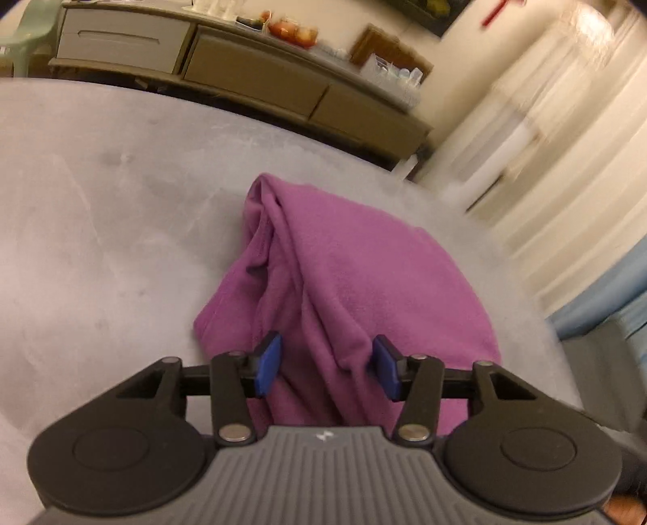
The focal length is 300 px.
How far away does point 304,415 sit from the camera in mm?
140

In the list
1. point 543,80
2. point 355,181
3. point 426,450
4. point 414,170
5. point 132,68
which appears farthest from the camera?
point 414,170

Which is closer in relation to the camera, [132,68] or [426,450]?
[426,450]

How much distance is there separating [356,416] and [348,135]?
1.43 meters

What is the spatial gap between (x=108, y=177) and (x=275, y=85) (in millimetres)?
1172

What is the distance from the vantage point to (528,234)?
60.73 inches

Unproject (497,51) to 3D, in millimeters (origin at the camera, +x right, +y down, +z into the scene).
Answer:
(1091, -1431, 1292)

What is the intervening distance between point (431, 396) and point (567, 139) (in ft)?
6.74

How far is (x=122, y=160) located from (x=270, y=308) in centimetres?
17.0

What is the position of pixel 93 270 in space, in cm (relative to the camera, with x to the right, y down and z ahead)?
(-12.9, -0.3, 13.1)

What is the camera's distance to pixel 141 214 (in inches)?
6.63

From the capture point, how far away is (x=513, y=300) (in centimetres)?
41.4

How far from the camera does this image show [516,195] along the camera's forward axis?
1.61 meters

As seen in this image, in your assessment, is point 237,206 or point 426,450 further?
point 237,206

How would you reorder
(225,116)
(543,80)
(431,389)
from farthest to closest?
(543,80) > (225,116) > (431,389)

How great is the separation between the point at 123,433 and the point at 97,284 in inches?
4.39

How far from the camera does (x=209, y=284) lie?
0.555 ft

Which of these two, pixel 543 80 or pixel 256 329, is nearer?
pixel 256 329

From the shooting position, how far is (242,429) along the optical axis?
0.06 metres

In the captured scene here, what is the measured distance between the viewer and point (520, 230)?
5.236 feet

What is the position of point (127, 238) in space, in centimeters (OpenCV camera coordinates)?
(-12.1, -2.2, 15.4)

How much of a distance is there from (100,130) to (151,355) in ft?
0.68

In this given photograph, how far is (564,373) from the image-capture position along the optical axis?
0.39 metres
